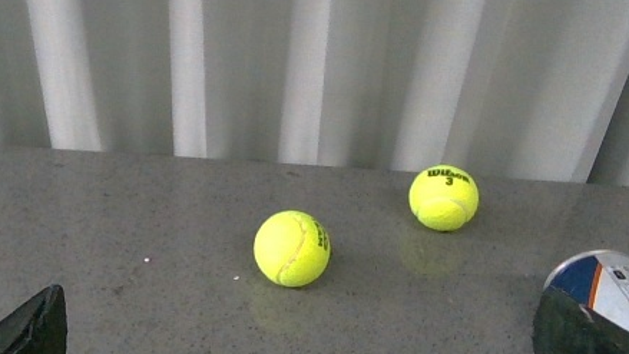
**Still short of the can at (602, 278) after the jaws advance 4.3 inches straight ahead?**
yes

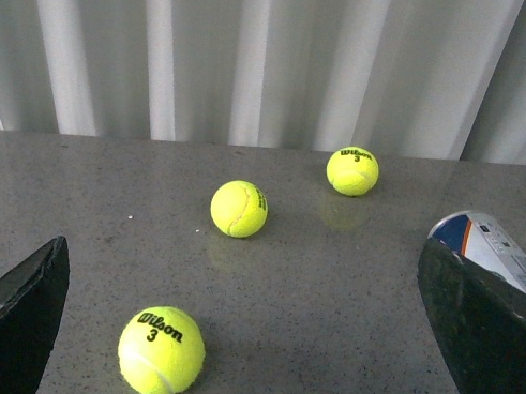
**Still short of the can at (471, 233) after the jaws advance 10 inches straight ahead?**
no

